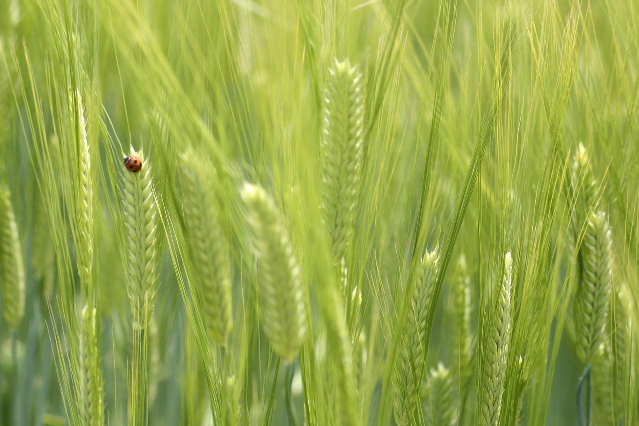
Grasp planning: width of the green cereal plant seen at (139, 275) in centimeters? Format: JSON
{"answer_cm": 1.2}
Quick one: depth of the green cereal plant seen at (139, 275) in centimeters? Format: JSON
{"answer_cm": 27.4}
